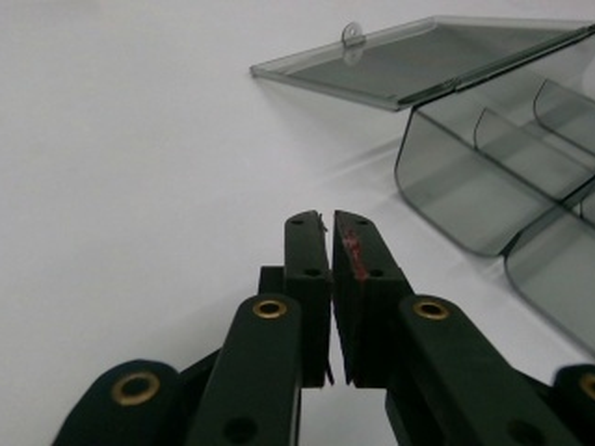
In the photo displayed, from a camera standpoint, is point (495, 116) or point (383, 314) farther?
point (495, 116)

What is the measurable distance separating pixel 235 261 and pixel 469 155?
9.9 centimetres

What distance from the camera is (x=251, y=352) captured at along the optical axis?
0.060m

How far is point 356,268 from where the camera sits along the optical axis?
3.18 inches

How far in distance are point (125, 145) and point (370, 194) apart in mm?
126

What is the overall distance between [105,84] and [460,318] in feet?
0.794

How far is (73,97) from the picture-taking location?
22.6cm

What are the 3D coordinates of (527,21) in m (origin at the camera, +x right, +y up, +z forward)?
(0.197, 0.174, 0.350)

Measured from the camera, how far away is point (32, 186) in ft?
0.587

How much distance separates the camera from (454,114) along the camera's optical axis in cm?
19.3

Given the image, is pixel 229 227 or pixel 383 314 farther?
pixel 229 227

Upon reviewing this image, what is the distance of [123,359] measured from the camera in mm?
133

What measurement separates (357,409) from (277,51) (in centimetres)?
23.9

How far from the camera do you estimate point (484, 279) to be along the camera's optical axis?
16.8 cm

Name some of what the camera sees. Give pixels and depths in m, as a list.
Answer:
- box (489, 186): 0.155 m

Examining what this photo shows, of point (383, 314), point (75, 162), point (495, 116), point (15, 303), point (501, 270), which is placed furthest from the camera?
point (495, 116)

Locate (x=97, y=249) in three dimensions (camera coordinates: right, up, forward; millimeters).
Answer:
(-81, -11, 160)

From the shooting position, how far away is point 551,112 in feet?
0.838
